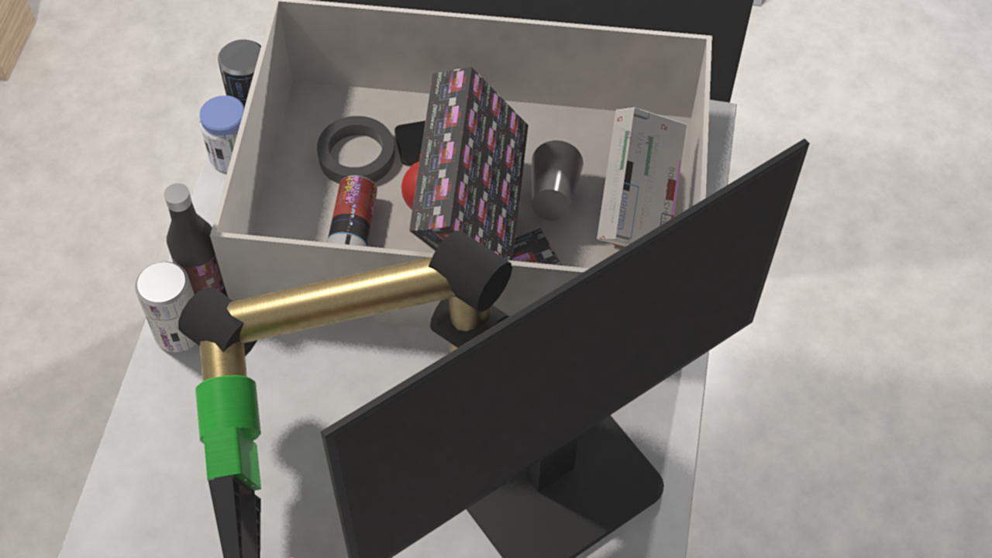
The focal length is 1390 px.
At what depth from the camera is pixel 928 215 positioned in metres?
3.00

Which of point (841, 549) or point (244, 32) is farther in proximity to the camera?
point (244, 32)

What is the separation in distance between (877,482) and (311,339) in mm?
1327

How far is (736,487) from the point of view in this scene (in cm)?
265.1

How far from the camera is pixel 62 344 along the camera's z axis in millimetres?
2809

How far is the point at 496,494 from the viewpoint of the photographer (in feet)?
5.53

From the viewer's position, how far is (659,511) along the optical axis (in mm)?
1684

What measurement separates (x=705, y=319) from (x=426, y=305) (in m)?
0.38

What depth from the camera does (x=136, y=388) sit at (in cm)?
177.0

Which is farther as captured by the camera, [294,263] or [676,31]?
[676,31]

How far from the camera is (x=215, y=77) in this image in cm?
319.3

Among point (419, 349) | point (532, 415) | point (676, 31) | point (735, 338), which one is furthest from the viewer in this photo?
point (735, 338)

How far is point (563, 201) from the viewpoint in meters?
1.83

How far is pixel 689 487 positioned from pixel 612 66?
60.7 cm

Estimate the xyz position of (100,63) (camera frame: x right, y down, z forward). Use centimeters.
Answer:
(-91.7, -50.0, 321.4)

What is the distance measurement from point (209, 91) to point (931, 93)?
5.429 feet

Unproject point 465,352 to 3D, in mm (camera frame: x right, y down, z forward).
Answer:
(-28, 66, 1255)
